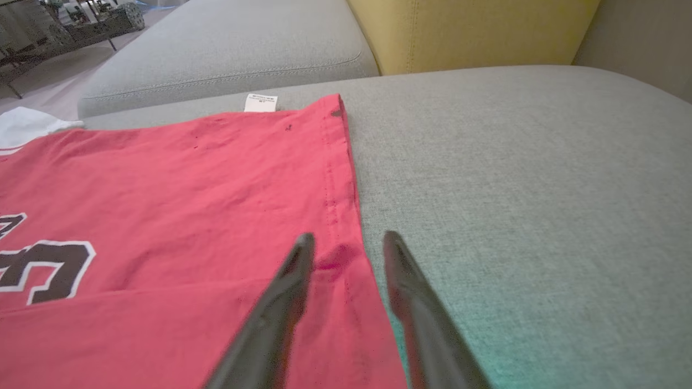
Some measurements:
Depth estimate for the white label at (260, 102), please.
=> 24.3 centimeters
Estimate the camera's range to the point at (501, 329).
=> 11.3 centimeters
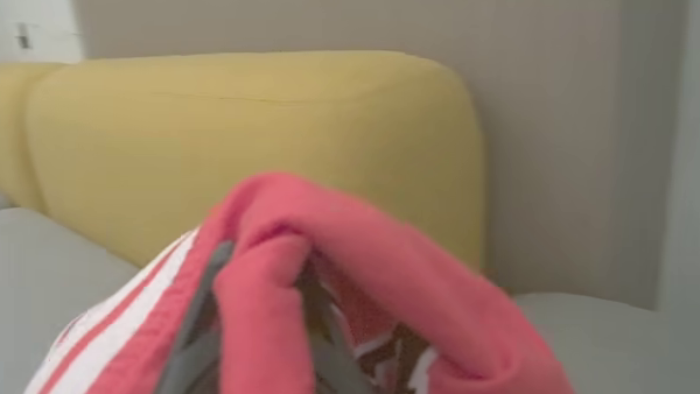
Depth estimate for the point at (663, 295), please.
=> 98.0 centimeters
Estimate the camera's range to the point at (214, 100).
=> 79.4 centimeters
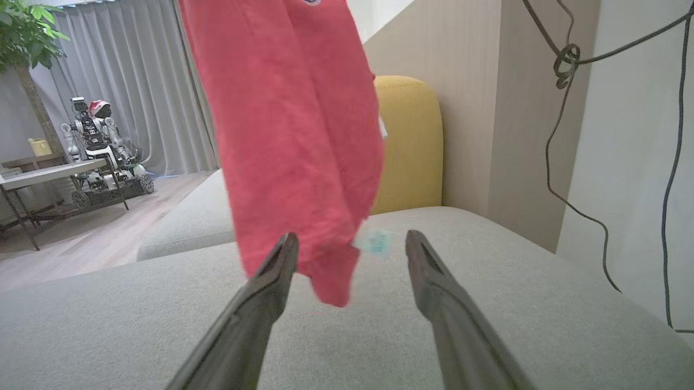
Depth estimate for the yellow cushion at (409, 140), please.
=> 67.4 centimeters
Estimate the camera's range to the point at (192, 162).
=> 349.6 centimeters
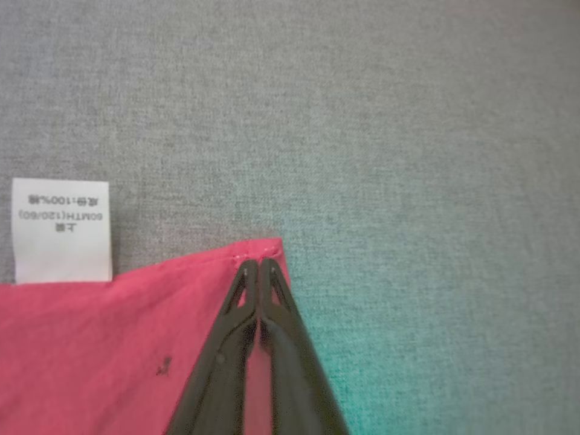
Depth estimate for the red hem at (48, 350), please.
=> 9.1 centimeters
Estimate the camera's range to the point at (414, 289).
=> 13.6 centimeters
